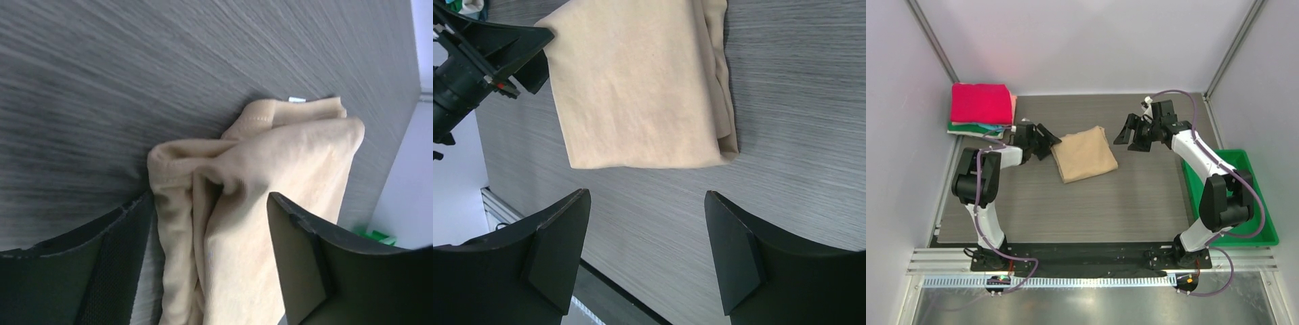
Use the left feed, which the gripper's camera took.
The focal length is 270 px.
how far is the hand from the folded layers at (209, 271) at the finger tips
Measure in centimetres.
Close to 4.2 centimetres.
